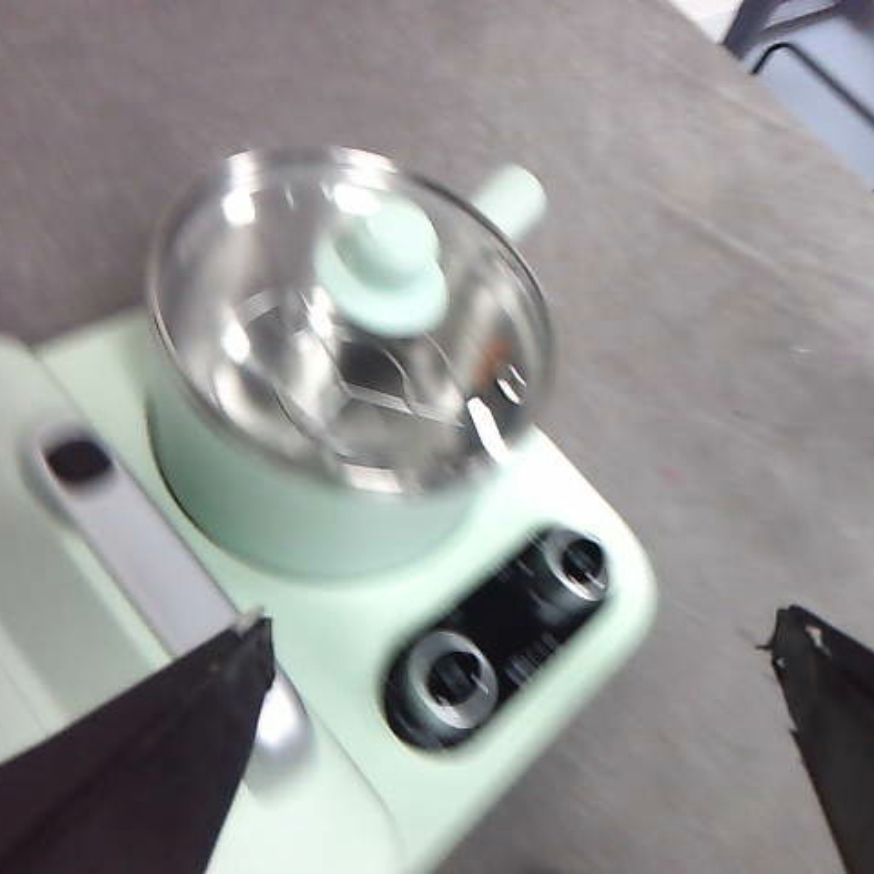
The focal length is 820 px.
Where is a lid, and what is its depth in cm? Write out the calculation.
Location: (348, 314)
Opposite edges: (155, 320), (547, 320)
Size in the image = 547 - 155 = 392 px
Physical size ≈ 15.5 cm
Distance = focal length * physical size / size in the image = 820 * 15.5 / 392 = 32.4 cm
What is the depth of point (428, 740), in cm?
32.8
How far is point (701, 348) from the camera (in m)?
0.607
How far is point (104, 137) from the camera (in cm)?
50.3
